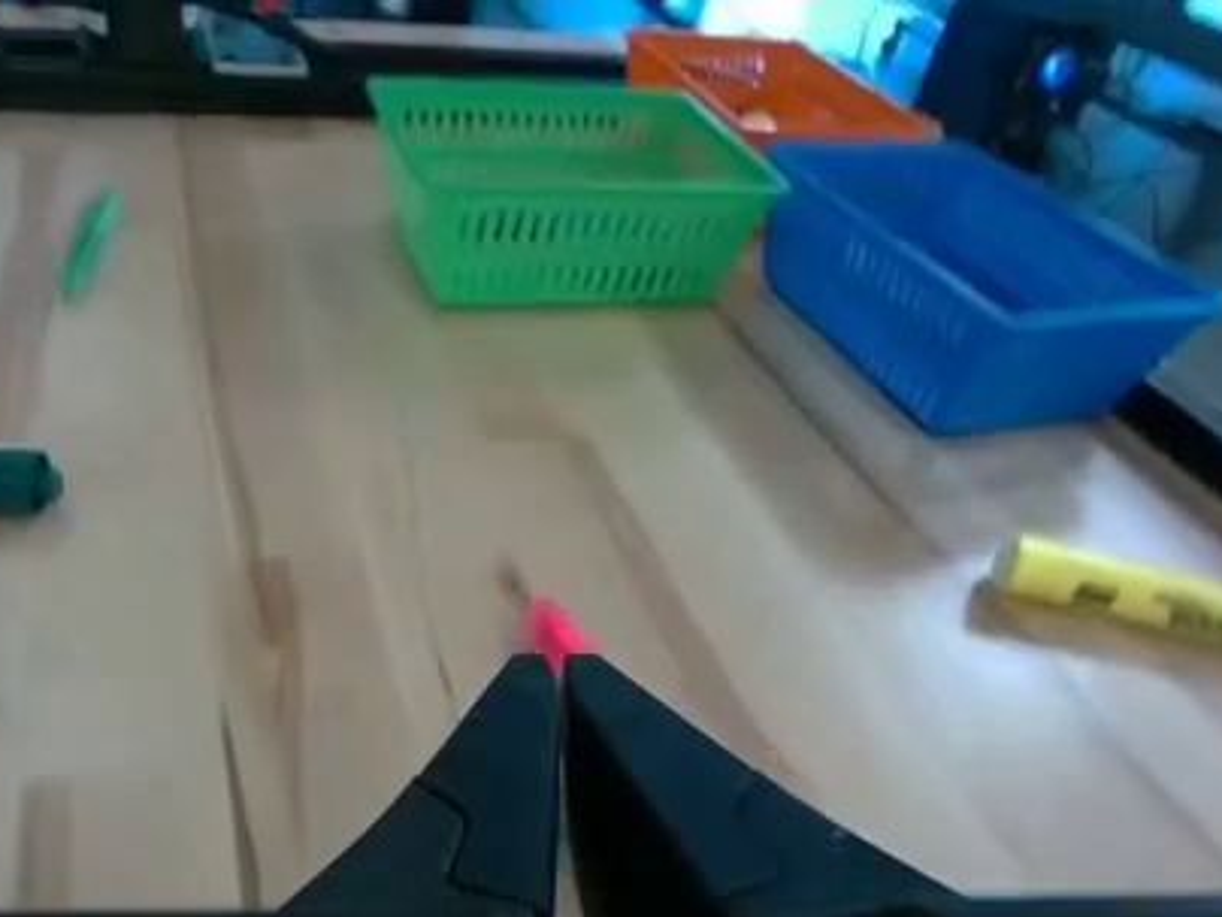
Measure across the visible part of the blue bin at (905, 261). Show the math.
True size ≈ 15.1 cm
Edges: (790, 191), (1127, 393)
Apparent size = √((1127 − 790)² + (393 − 191)²) = 393 px
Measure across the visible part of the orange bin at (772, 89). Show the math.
True size ≈ 14.1 cm
Edges: (630, 80), (901, 106)
Apparent size = √((901 − 630)² + (106 − 80)²) = 272 px
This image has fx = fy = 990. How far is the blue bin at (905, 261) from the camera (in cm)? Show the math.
Depth = focal length × true size ÷ apparent size = 990 × 15.1 ÷ 393 = 38.0 cm
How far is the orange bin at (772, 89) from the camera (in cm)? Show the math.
Depth = focal length × true size ÷ apparent size = 990 × 14.1 ÷ 272 = 51.3 cm
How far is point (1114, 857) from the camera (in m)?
0.235
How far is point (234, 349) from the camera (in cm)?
35.2
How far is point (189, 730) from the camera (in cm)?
23.0
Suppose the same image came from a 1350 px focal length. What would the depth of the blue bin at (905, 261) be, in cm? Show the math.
Depth = focal length × true size ÷ apparent size = 1350 × 15.1 ÷ 393 = 51.9 cm
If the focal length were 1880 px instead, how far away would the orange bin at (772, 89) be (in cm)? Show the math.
Depth = focal length × true size ÷ apparent size = 1880 × 14.1 ÷ 272 = 97.5 cm
